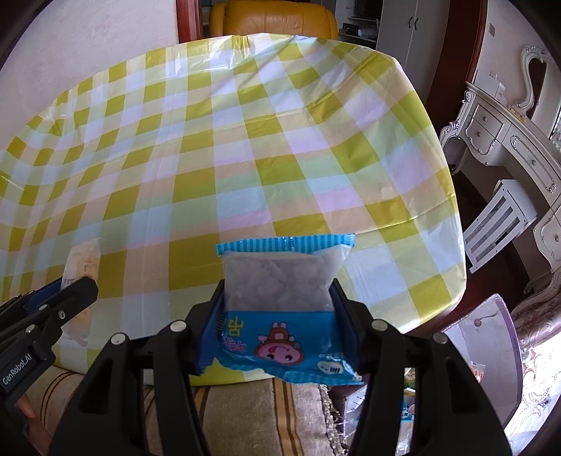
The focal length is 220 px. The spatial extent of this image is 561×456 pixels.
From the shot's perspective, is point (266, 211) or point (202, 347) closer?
point (202, 347)

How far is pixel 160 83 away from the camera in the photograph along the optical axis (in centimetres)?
37.3

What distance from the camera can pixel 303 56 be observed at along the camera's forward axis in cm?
37.6

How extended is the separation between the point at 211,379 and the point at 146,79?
0.61 meters

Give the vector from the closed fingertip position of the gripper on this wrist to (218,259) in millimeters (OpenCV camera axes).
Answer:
(-60, -10, 72)

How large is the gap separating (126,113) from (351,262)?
1.807 ft

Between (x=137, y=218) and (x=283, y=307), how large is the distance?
22.8 cm

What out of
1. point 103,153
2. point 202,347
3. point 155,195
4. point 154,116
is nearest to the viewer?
point 202,347

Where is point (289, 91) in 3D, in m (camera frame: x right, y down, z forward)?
(0.018, -0.272, 0.358)

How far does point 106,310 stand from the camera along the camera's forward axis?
158 mm

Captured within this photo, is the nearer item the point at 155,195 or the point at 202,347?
the point at 202,347

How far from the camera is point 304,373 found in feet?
0.26

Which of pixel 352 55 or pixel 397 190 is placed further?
pixel 352 55

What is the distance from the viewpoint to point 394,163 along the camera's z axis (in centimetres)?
24.9

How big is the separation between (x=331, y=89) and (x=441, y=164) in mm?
228

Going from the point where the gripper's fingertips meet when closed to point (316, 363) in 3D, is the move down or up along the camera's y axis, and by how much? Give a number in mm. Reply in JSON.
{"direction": "down", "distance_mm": 19}

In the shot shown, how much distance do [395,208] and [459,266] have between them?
11.4 centimetres

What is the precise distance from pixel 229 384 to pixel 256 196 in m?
0.20

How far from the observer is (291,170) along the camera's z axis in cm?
27.6

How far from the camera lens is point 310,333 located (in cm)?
8.3

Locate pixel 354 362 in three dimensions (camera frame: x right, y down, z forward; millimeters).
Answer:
(29, 50, 68)

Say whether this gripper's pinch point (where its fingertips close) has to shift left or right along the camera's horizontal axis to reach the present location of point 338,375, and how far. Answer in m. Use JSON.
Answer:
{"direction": "right", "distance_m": 0.025}

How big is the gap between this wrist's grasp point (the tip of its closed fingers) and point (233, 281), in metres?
0.04

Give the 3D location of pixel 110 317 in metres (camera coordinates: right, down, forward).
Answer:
(-0.171, 0.087, 0.155)

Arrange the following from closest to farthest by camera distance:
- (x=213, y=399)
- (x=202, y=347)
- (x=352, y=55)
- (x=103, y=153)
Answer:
(x=202, y=347) → (x=213, y=399) → (x=352, y=55) → (x=103, y=153)

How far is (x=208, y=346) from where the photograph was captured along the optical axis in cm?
7.5

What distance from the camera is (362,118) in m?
0.27
